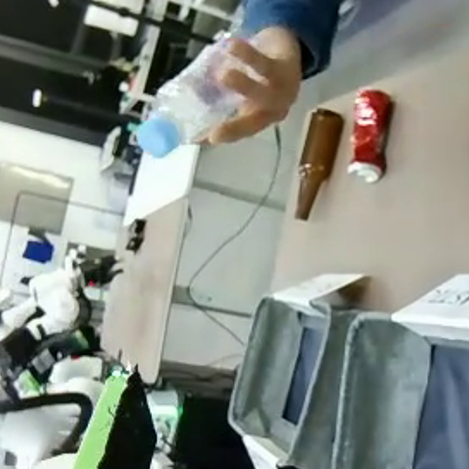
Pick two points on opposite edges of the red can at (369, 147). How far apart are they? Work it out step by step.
Actual span ~ 12.2 cm
Edges: (366, 181), (375, 90)
Span in the image = sqrt((375 - 366)**2 + (181 - 90)**2) = 91 px
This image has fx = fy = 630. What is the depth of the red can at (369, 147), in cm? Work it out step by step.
Distance from the camera = focal length * actual span / span in the image = 630 * 12.2 / 91 = 84.5 cm
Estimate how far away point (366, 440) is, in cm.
67.0
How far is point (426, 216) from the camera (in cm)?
70.7
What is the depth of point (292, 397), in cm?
87.8
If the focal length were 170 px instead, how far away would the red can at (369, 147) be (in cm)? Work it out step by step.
Distance from the camera = focal length * actual span / span in the image = 170 * 12.2 / 91 = 22.8 cm
